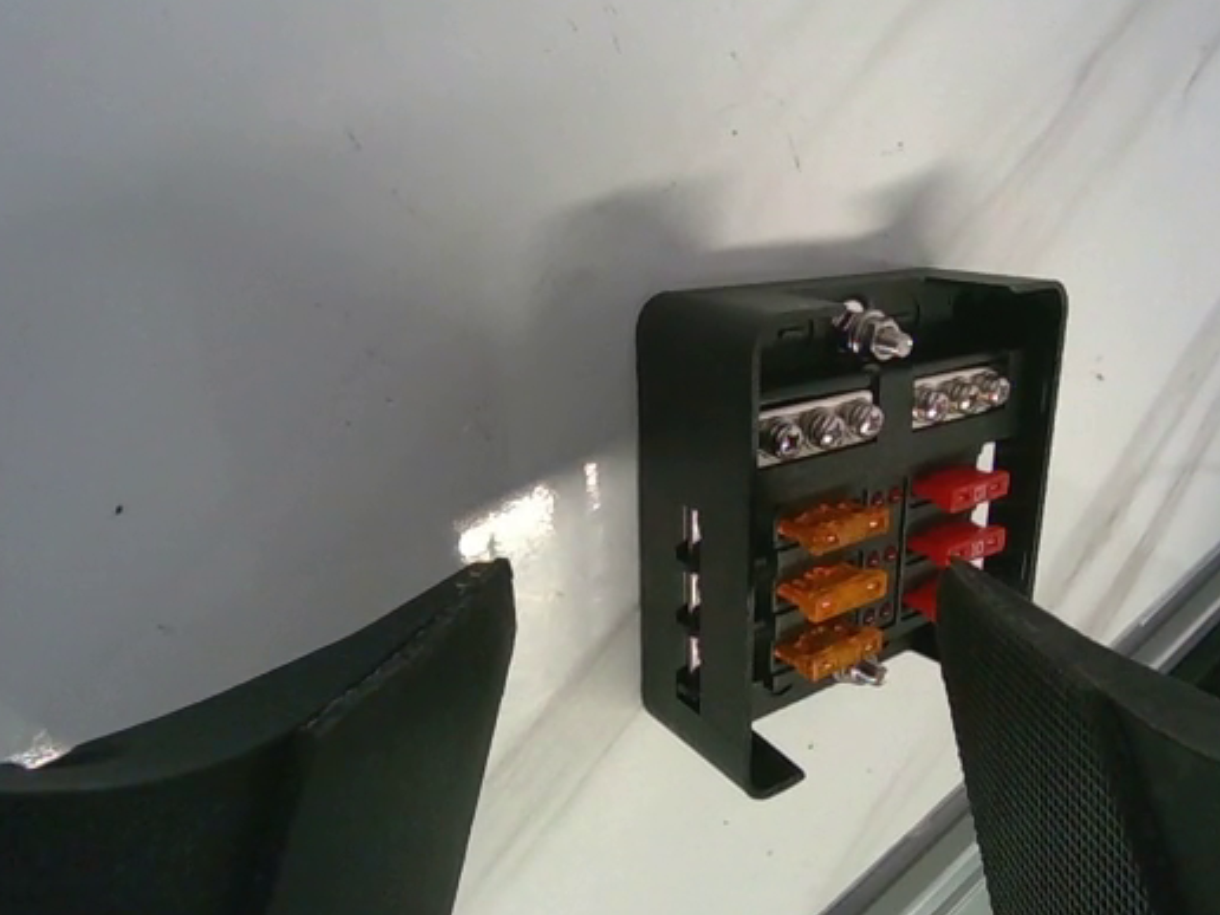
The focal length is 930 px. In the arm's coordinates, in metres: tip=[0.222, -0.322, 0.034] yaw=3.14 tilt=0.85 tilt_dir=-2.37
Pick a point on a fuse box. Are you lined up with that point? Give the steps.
Fuse box: pixel (847, 518)
Going straight down, the gripper lands at: (613, 514)
Offset right in the picture ≈ 0.027 m
Offset up in the picture ≈ 0.002 m
Picture right, in the arm's axes = (cos(yaw), sin(yaw)) = (cos(3.14), sin(3.14)) = (-1.000, 0.002)
Picture up, in the arm's axes = (-sin(yaw), cos(yaw)) = (-0.002, -1.000)
Move = offset right × picture right + offset up × picture up = 0.027 × (-1.000, 0.002) + 0.002 × (-0.002, -1.000) = (-0.027, -0.002) m
Target = tip + move = (0.222, -0.322) + (-0.027, -0.002) = (0.195, -0.324) m
Length of the move = √((-0.027)² + (-0.002)²) = 0.027 m
Lined up (within 0.02 m)? 0.027 ≥ 0.02, so no
